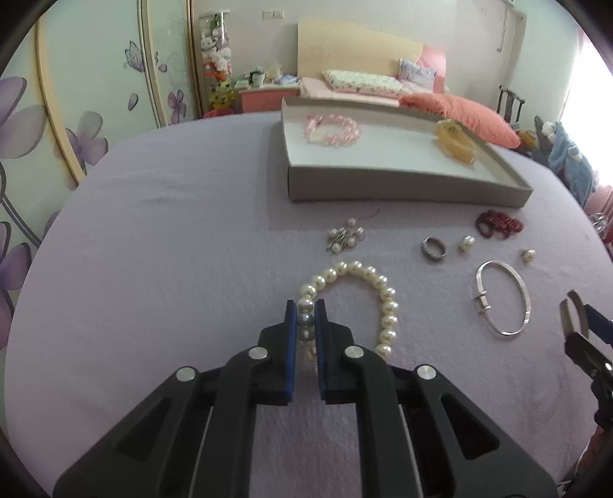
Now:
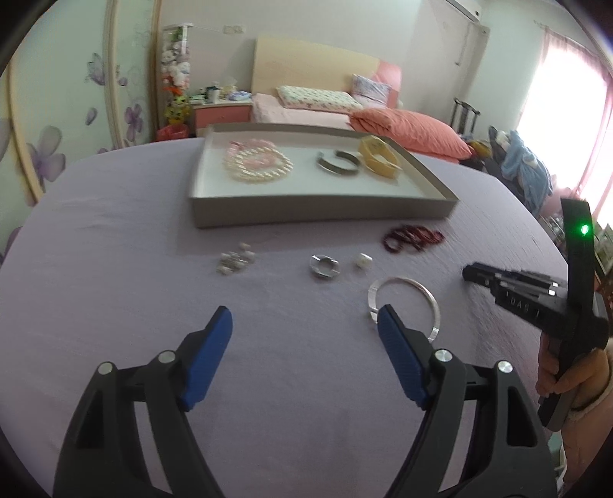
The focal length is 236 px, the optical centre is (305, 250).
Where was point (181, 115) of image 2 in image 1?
[226, 100]
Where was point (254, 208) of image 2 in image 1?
[360, 181]
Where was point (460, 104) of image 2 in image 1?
[505, 92]
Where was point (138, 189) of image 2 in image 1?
[208, 161]
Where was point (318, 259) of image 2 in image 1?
[426, 239]
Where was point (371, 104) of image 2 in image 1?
[419, 89]
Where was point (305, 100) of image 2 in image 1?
[354, 83]
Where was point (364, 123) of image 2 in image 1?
[415, 108]
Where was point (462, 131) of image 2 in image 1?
[508, 120]
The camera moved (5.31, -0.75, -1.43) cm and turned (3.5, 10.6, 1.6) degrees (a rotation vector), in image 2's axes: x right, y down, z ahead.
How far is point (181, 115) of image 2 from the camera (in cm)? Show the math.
In image 1: (226, 100)
Lens distortion: too large to triangulate
Depth by eye ≈ 152.3 cm
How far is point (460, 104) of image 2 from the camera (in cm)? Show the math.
In image 1: (505, 92)
Lens distortion: too large to triangulate
Depth by eye ≈ 182.9 cm
